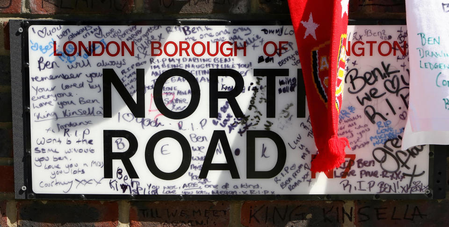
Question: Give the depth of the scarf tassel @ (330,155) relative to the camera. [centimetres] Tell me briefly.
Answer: Relative to the camera, the scarf tassel @ (330,155) sits at a depth of 101.7 centimetres.

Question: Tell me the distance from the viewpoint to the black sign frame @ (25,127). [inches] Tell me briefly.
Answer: The camera sees the black sign frame @ (25,127) at a depth of 43.6 inches.

